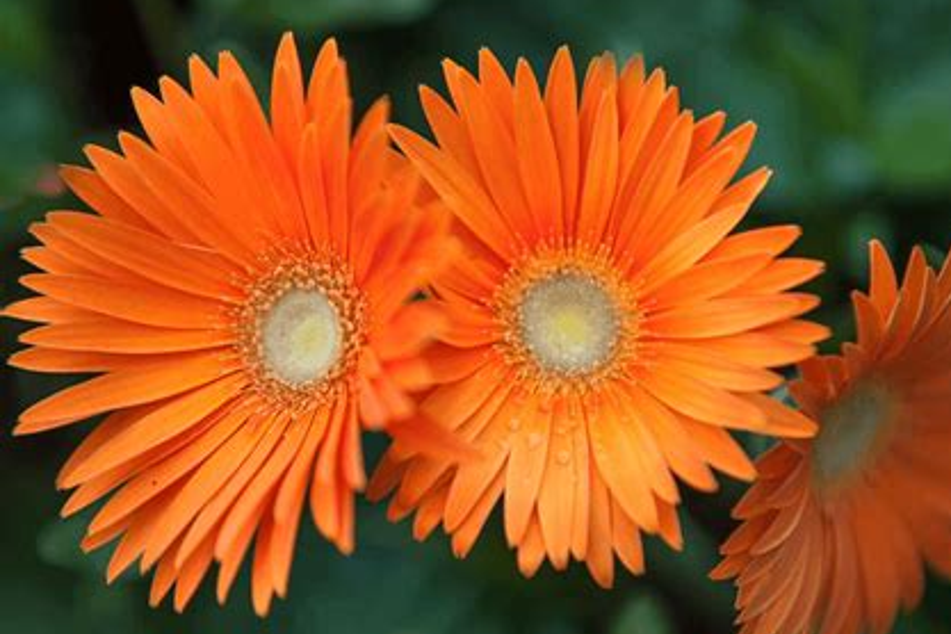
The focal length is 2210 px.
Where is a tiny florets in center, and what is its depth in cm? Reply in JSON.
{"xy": [569, 322], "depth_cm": 44.3}
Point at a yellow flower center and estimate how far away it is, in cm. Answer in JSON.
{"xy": [299, 329], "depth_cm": 43.4}
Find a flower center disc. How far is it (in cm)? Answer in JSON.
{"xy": [851, 434], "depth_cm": 41.6}
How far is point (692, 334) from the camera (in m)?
0.401
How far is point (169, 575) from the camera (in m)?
0.398
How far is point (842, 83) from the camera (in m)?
0.546
